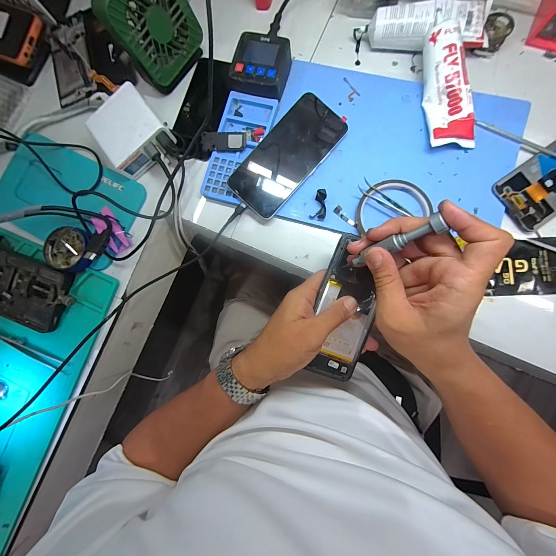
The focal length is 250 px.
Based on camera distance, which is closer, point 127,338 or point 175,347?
point 127,338

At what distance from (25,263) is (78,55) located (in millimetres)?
330

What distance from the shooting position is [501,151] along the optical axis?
32.0 cm

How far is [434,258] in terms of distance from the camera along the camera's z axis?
0.707 feet

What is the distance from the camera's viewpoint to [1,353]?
1.176 ft

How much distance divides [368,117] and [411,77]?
85 millimetres

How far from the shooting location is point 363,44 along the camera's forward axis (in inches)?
14.15

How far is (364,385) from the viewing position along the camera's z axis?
13.78 inches

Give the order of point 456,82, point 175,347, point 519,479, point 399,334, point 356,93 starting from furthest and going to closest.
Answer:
point 175,347
point 356,93
point 456,82
point 519,479
point 399,334

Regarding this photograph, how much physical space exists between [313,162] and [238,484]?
13.96 inches

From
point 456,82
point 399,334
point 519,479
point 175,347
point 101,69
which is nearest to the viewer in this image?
point 399,334

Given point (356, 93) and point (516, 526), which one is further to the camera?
point (356, 93)

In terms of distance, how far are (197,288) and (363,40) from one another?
3.166 ft

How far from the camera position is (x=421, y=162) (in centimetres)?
32.8

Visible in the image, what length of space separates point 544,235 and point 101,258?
0.577 m

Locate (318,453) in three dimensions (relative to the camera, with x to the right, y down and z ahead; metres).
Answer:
(0.039, 0.169, 0.244)

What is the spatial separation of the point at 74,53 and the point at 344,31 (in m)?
0.413

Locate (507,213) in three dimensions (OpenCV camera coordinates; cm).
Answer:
(28.1, -7.9, 31.1)

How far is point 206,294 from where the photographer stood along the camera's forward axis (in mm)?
1123

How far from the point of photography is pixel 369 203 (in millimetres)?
325

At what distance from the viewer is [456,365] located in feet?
0.703

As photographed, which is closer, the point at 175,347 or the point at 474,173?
the point at 474,173

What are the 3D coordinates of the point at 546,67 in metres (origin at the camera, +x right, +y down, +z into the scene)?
(0.354, -0.277, 0.333)
